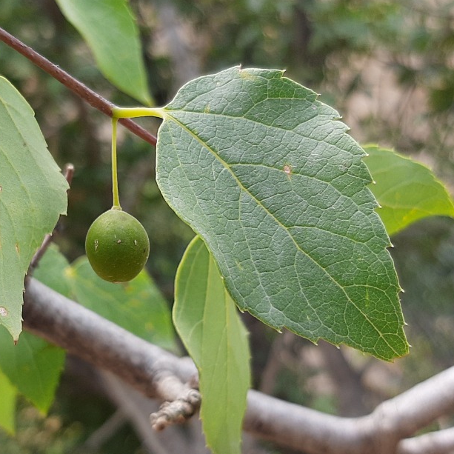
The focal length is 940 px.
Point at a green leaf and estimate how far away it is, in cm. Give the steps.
Pixel: (283, 207)
Edges: (195, 81), (388, 358)
Size in the image = √((388 - 195)² + (358 - 81)²) = 338 px
Physical size ≈ 3.8 cm
Depth = focal length × physical size / size in the image = 940 × 3.8 / 338 = 10.6 cm
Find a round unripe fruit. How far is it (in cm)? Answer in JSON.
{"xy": [117, 246], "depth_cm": 12.0}
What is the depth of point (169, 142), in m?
0.110
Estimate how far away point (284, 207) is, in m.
0.106
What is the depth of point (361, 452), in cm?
17.8
